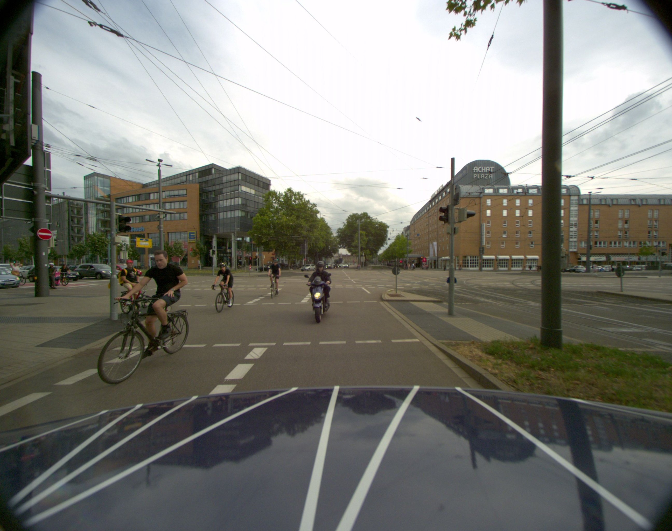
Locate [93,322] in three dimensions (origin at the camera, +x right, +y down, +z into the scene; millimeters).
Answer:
(-7482, 1668, 7246)

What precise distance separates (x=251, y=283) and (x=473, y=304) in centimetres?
1713

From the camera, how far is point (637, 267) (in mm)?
43145

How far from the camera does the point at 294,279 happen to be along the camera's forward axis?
25090 mm

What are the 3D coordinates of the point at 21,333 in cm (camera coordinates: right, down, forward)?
(-803, 165, 601)

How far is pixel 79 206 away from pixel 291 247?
76.5m

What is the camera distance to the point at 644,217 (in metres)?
62.4

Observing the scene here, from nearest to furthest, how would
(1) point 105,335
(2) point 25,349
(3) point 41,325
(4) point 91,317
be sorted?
1. (2) point 25,349
2. (1) point 105,335
3. (3) point 41,325
4. (4) point 91,317

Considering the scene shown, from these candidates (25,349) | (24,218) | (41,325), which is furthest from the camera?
(24,218)

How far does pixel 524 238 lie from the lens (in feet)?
204

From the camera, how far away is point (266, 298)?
1212 cm

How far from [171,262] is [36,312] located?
69.0 m

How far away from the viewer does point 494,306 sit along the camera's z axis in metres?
9.40

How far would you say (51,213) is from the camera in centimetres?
1290

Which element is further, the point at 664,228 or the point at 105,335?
the point at 664,228

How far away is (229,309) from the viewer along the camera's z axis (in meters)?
8.57

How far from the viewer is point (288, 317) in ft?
25.0

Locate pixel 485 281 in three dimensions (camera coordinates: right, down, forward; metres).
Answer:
(13.65, 1.25, 21.69)

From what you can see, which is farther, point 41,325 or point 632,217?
point 632,217

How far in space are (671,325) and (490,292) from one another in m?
7.33

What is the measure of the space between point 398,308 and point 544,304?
16.0ft

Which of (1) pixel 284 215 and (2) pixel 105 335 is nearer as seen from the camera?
(2) pixel 105 335

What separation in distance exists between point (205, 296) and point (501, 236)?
7114 centimetres
